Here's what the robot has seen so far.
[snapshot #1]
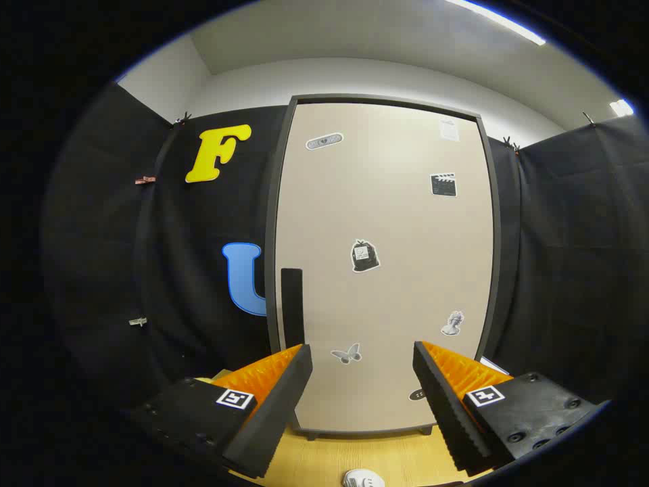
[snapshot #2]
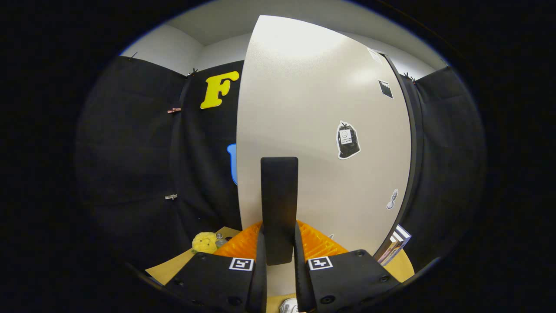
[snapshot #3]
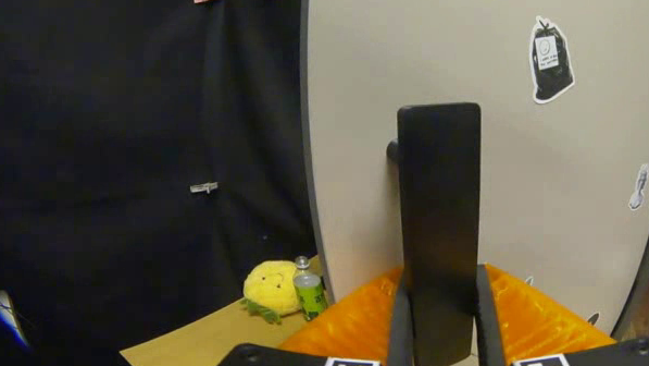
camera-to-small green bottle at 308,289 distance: 71.1 centimetres.
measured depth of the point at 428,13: 12.6 centimetres.
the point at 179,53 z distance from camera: 98.8 centimetres.
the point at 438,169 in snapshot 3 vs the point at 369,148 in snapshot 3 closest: The point at 438,169 in snapshot 3.
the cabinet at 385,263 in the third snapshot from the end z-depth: 29.8 centimetres.
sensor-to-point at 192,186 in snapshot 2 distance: 82.4 centimetres.
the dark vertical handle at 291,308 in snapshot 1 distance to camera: 30.8 centimetres.
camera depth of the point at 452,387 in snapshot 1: 6.9 centimetres.
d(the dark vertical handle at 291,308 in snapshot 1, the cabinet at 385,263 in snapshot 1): 15.4 centimetres.
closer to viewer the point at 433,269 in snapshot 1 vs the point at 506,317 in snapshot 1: The point at 433,269 in snapshot 1.
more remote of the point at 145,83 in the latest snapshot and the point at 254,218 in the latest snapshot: The point at 254,218 in the latest snapshot.
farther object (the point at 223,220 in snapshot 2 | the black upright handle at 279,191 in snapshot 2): The point at 223,220 in snapshot 2.
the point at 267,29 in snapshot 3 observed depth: 95.7 centimetres.
